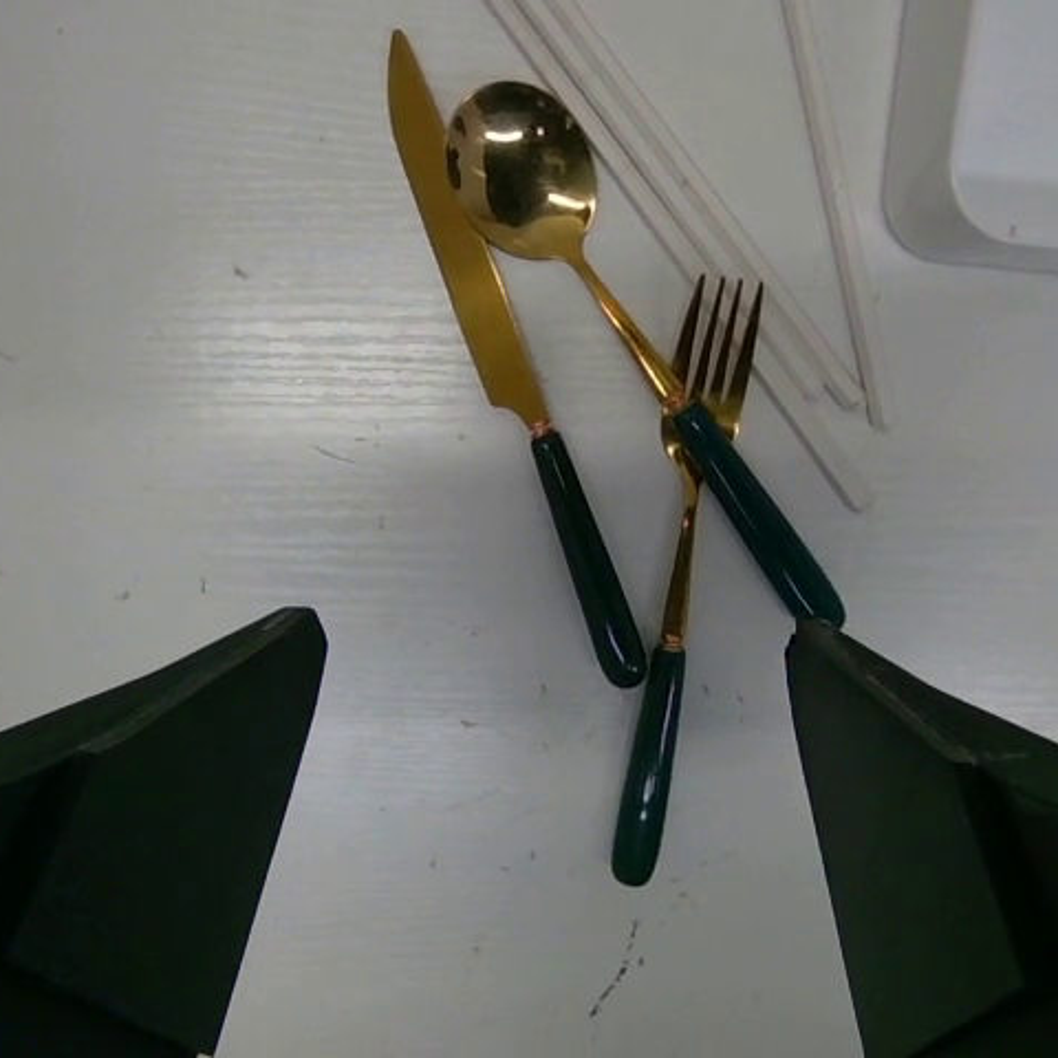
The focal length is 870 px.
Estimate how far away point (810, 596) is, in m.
0.260
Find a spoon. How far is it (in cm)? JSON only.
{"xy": [519, 159], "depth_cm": 23.2}
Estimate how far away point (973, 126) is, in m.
0.249
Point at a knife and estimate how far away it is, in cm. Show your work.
Pixel: (463, 258)
Opposite edges: (387, 60), (629, 685)
Size in the image = sqrt((629 - 387)^2 + (685 - 60)^2) = 670 px
Physical size ≈ 19.1 cm
Depth = focal length * physical size / size in the image = 870 * 19.1 / 670 = 24.8 cm
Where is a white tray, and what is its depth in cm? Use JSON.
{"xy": [1056, 133], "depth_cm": 25.1}
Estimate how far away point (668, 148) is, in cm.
24.5
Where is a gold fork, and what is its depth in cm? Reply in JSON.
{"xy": [713, 384], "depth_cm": 25.7}
